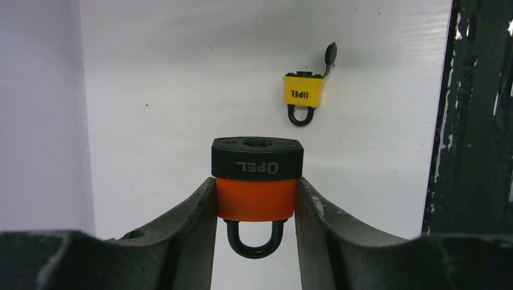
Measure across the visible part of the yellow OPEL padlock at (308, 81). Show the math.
Real span: about 4.7 cm
Opposite edges: (286, 74), (322, 86)
Span in pixels = sqrt((322 - 286)^2 + (86 - 74)^2) = 38 px
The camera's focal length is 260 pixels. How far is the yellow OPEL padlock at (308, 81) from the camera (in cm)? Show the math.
Distance = focal length * real span / span in pixels = 260 * 4.7 / 38 = 32.2 cm
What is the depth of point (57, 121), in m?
0.602
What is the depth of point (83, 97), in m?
0.620
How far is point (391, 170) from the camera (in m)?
0.299
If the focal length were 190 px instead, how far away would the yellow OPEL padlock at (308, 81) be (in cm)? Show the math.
Distance = focal length * real span / span in pixels = 190 * 4.7 / 38 = 23.5 cm
